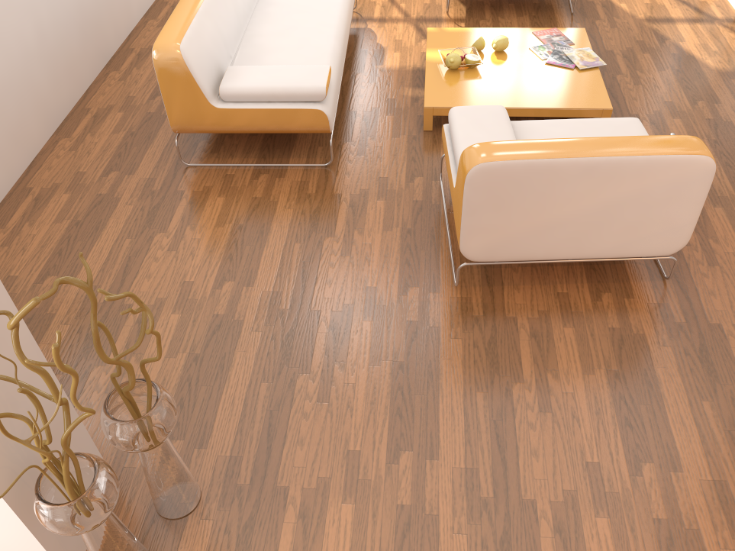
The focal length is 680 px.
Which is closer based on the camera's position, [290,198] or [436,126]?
[290,198]

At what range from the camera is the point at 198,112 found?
11.0 ft

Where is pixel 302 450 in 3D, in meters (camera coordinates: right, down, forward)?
(-0.22, 0.60, 2.32)

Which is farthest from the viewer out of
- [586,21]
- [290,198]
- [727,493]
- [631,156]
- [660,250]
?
[586,21]

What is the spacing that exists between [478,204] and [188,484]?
1.40 meters

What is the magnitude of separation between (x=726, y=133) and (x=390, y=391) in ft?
8.16

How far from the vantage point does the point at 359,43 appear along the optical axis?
459cm

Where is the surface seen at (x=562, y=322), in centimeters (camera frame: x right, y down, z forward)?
(78, 19, 270)

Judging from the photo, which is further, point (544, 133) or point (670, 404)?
point (544, 133)

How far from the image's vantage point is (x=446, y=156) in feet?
10.1

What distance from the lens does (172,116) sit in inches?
133

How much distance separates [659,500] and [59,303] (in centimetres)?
243

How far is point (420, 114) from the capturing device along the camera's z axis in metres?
3.90

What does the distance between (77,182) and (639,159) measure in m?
2.72

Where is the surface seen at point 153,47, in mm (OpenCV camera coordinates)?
(-1001, -1067, 3188)

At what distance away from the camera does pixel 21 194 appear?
347 centimetres

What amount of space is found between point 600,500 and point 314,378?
108 centimetres

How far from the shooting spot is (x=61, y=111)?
3.97 m

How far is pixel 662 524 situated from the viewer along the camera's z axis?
2.08 metres

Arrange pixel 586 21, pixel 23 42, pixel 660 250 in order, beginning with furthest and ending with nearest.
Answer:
pixel 586 21
pixel 23 42
pixel 660 250

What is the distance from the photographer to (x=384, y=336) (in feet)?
8.81

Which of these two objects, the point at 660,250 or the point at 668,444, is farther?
the point at 660,250

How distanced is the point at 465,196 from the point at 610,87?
6.79 ft
